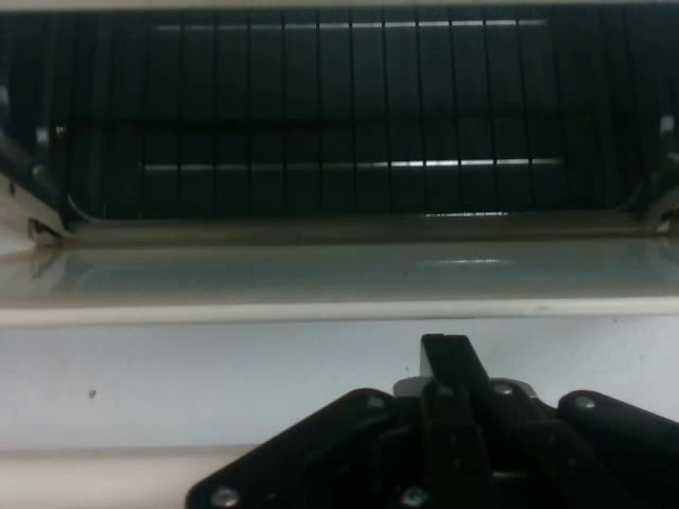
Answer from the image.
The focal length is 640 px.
camera-to-spot at <553, 123> distance - 45.4 centimeters.
the spot at <321, 230> distance from lens - 41.5 centimeters.
range the spot at <393, 95> to the spot at <553, 123> - 11.4 centimeters.
the spot at <445, 362> range from camera - 15.4 centimeters.
depth reading for the spot at <389, 68> - 46.8 centimeters.
camera range to the spot at <393, 95> - 46.4 centimeters.
the spot at <103, 433> distance from viewpoint - 42.4 centimeters.
depth to the spot at <400, 164> - 45.6 centimeters.
